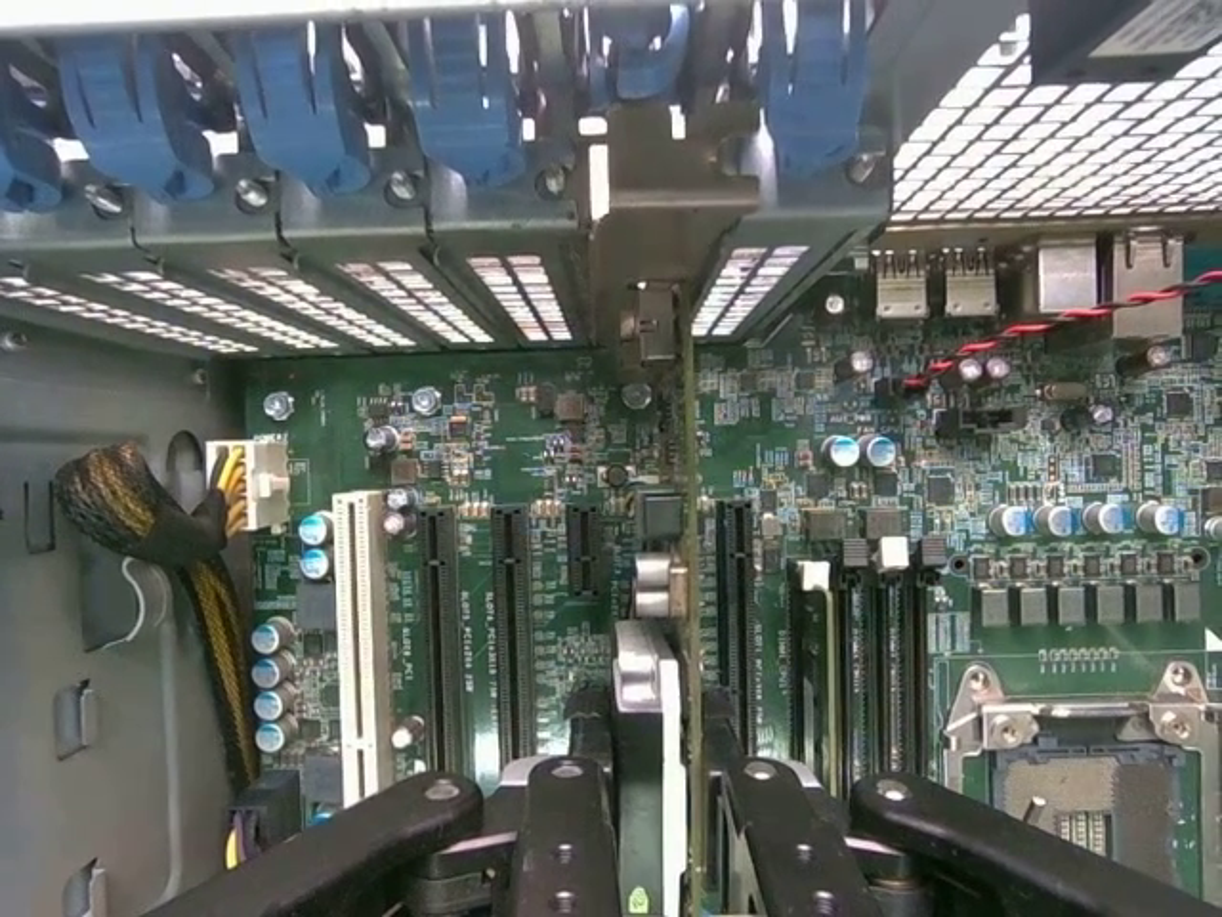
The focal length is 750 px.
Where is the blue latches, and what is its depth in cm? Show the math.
Pixel: (308, 98)
Opposite edges: (246, 123), (349, 100)
Apparent size = √((349 − 246)² + (123 − 100)²) = 106 px
Physical size ≈ 1.2 cm
Distance from the camera = focal length × physical size / apparent size = 750 × 1.2 / 106 = 8.5 cm
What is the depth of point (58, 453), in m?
0.151
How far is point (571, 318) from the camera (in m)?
0.169
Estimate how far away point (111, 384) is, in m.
0.168
